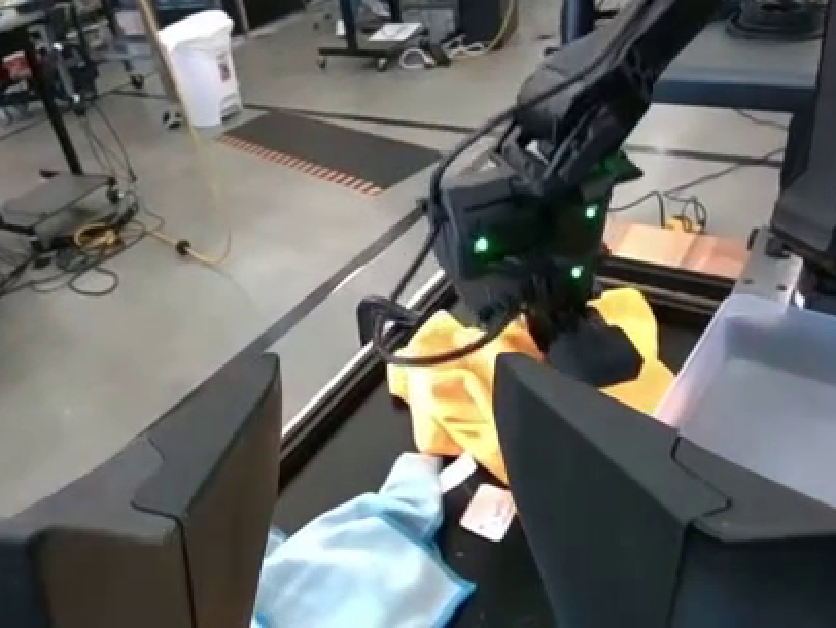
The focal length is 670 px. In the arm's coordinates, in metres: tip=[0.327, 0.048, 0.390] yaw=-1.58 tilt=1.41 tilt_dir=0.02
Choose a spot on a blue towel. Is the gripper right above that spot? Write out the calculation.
Blue towel: at (357, 575)
Going straight down, the gripper lands: below the picture
Error right in the picture: about -0.044 m
Error up in the picture: about 0.224 m
Picture right, in the arm's axes = (cos(yaw), sin(yaw)) = (cos(-1.58), sin(-1.58)) = (-0.009, -1.000)
Picture up, in the arm's axes = (-sin(yaw), cos(yaw)) = (1.000, -0.009)
Move = error right * picture right + error up * picture up = -0.044 * (-0.009, -1.000) + 0.224 * (1.000, -0.009) = (0.224, 0.042) m
Goal = tip + move = (0.327, 0.048) + (0.224, 0.042) = (0.551, 0.090) m
Length of the move = sqrt(0.224^2 + 0.042^2) = 0.228 m
Lined up (within 0.02 m)? 0.228 >= 0.02, so no
